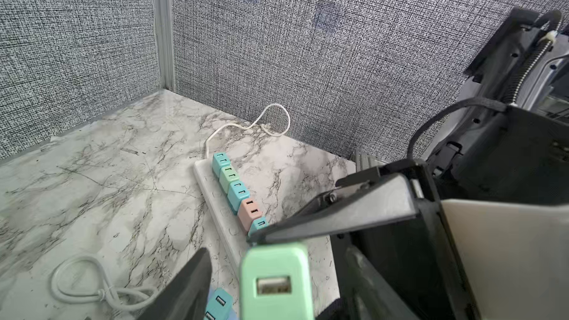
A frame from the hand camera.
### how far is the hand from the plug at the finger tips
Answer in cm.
2

